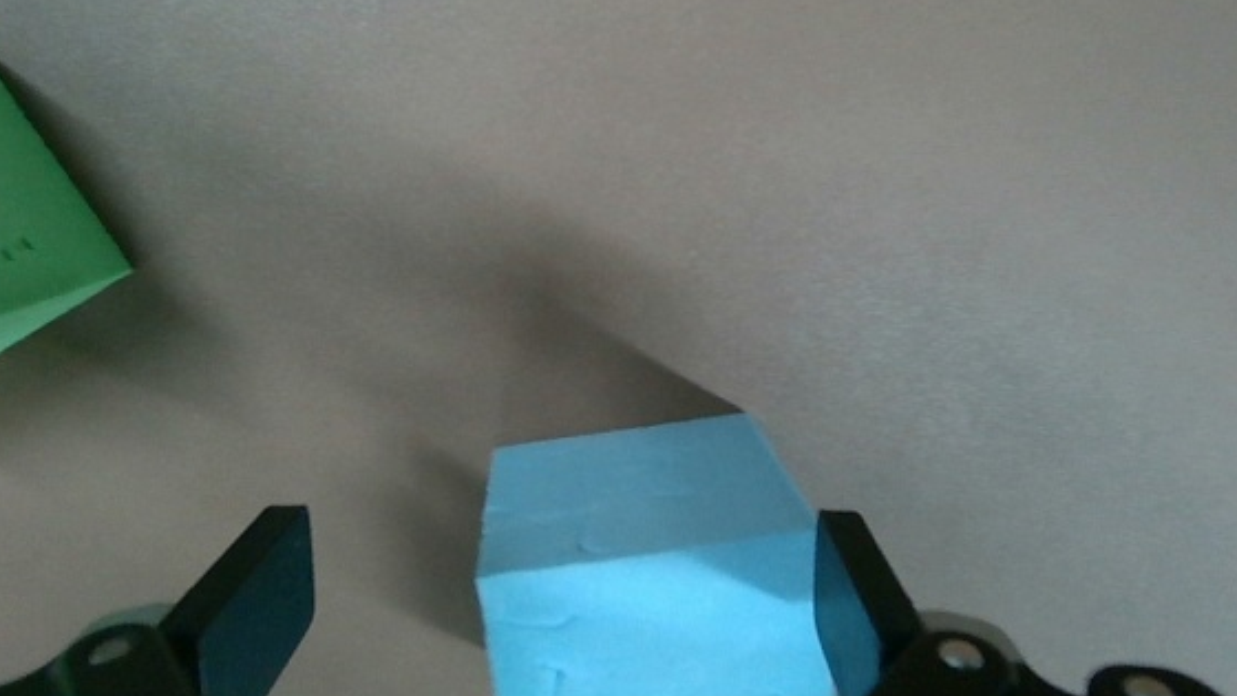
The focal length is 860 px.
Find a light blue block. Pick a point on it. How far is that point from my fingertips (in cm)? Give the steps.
Where the fingertips would meet: at (562, 558), depth ~ 16.4 cm
Light blue block: at (646, 562), depth ~ 14.6 cm
Forward = object depth - fingertip depth = 14.6 - 16.4 = -1.8 cm
Right of the fingertips ~ 1.5 cm
Down from the fingertips ~ -0.6 cm
Total distance = sqrt(forward**2 + right**2 + down**2) = sqrt((-1.8)**2 + 1.5**2 + (-0.6)**2) = 2.4 cm
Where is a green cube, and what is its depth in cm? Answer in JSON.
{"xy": [7, 248], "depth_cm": 15.5}
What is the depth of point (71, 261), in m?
0.17
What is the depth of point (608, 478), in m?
0.18
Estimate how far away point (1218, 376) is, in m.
0.21
